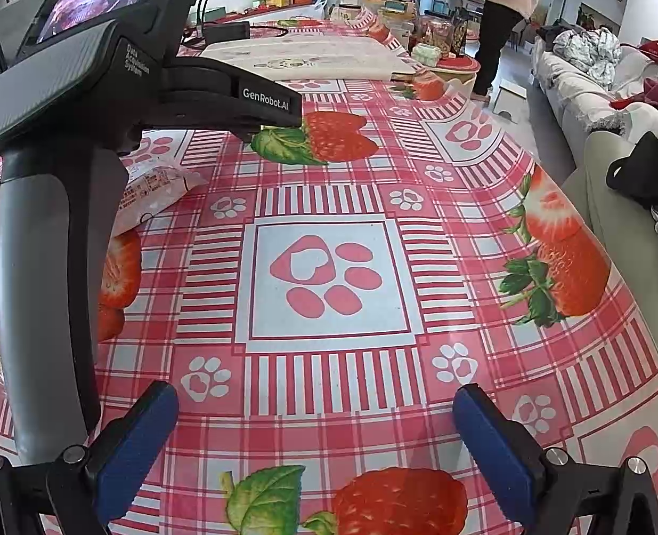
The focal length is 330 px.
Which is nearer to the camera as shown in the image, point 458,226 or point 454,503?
point 454,503

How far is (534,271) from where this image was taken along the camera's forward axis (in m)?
0.139

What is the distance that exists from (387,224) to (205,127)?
0.103 metres

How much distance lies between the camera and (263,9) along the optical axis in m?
2.227

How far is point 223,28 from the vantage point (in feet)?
1.245

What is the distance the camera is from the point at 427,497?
0.085m

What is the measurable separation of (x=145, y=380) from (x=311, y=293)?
0.078 m

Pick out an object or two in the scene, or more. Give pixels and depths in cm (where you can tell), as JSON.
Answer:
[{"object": "pale snack packet", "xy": [151, 188], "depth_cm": 15.4}, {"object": "sofa", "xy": [641, 257]}]

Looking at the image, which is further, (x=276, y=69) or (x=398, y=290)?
(x=276, y=69)

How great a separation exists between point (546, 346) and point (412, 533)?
0.306ft

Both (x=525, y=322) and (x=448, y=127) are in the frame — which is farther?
(x=448, y=127)

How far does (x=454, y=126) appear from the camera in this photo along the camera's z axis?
233 millimetres

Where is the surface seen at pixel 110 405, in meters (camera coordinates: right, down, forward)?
(-0.086, 0.053, 0.100)

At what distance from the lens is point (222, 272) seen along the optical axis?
14.2 centimetres

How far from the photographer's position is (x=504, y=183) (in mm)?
176

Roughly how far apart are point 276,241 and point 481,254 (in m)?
0.102

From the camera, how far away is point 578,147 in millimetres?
1176

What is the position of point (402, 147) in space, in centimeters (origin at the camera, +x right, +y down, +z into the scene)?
(5.1, -8.3, 21.4)
